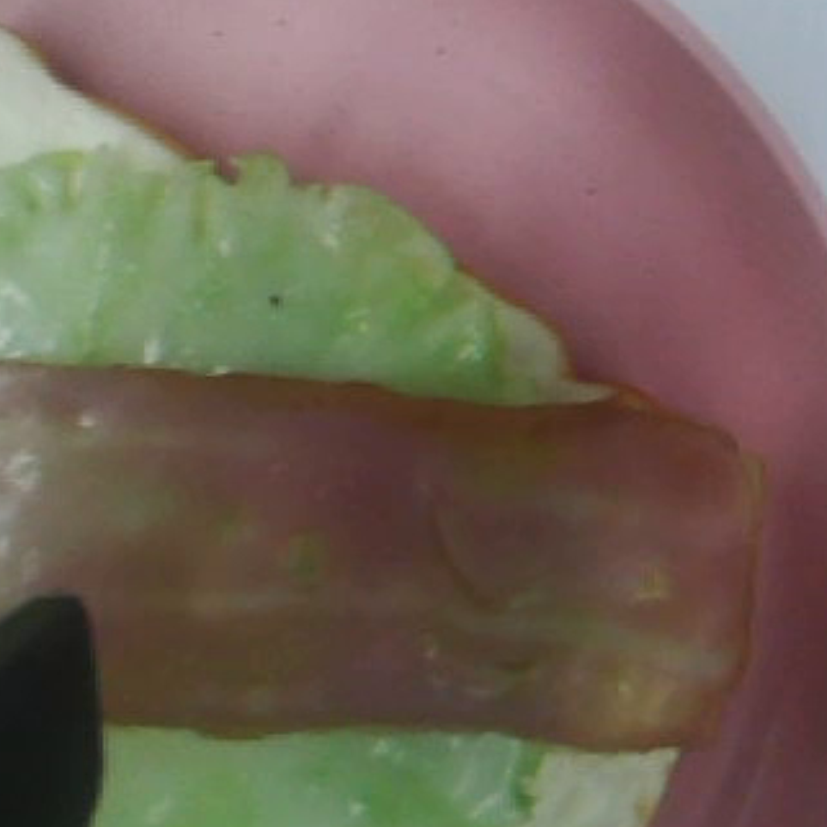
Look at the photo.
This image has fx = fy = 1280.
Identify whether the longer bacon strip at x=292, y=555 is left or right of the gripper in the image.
left
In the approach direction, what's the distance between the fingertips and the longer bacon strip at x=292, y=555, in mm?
33 millimeters
